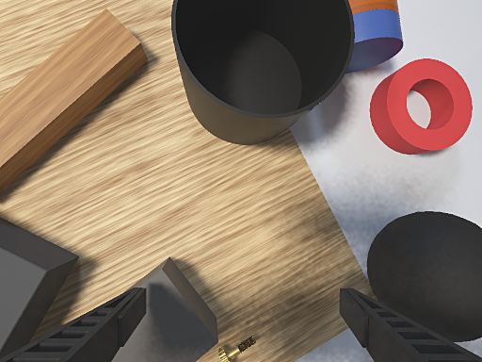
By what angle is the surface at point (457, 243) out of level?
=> 38°
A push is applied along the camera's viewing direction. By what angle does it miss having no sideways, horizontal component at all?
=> 7°
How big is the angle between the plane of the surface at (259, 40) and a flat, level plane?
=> 0°
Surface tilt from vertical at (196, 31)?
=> 1°
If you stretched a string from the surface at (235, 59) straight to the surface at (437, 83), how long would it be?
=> 0.128 metres
